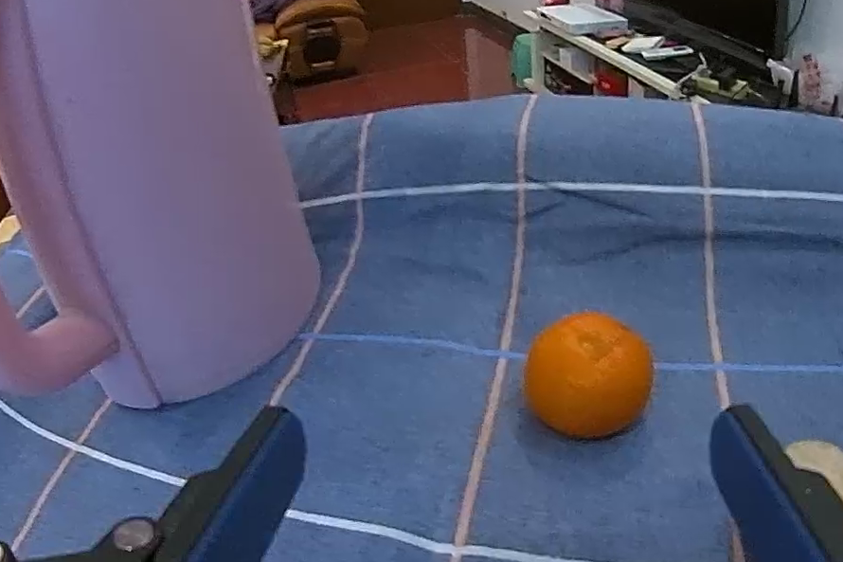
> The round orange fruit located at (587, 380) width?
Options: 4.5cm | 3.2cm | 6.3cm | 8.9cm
4.5cm
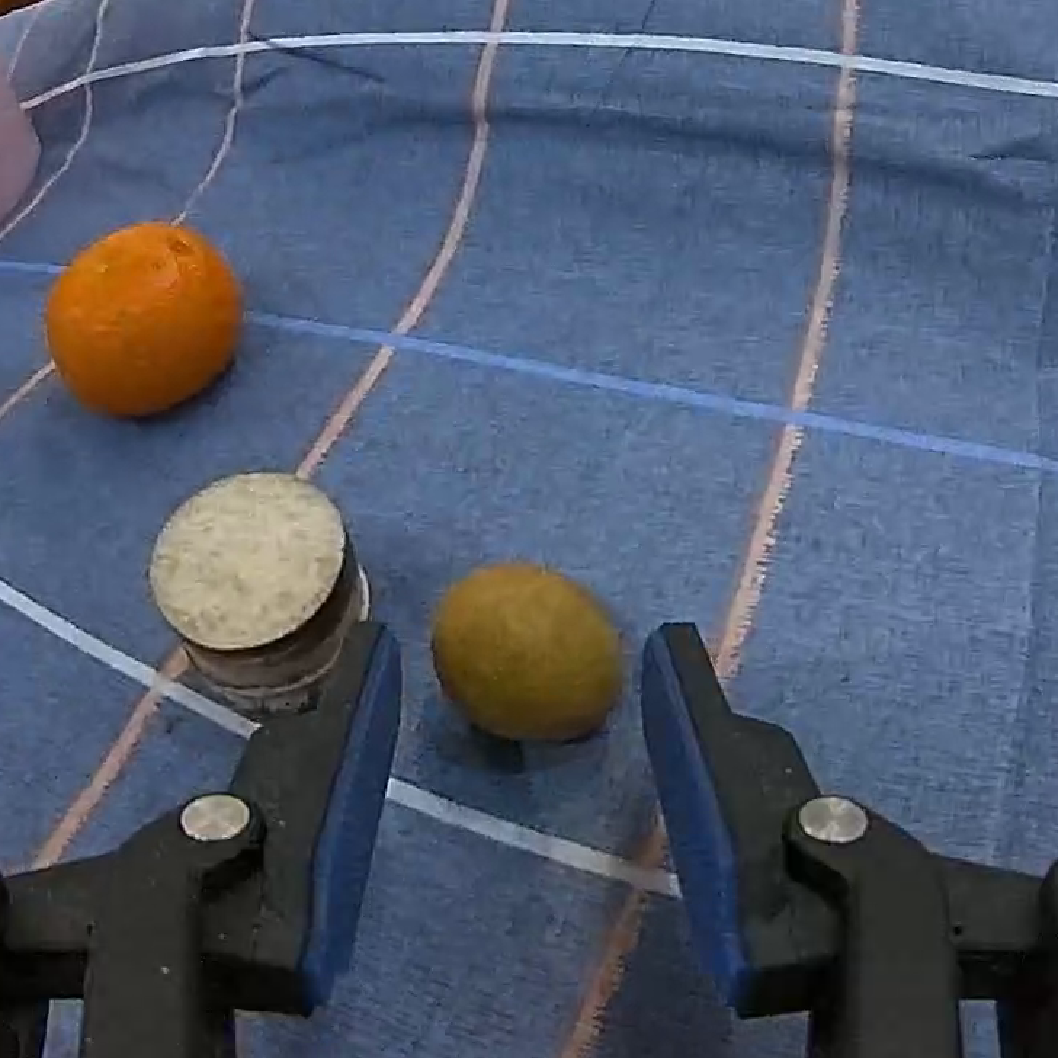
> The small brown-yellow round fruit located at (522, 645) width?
2.6cm
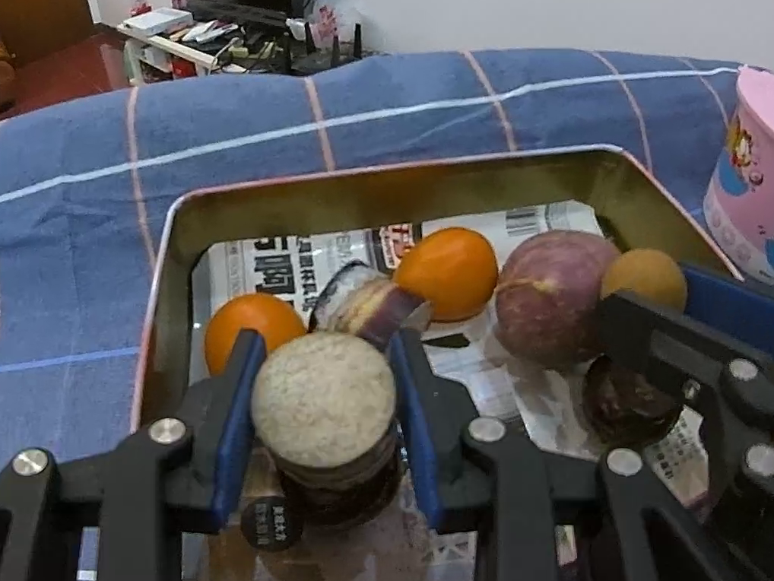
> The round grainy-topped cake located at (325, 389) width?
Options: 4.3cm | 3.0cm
3.0cm
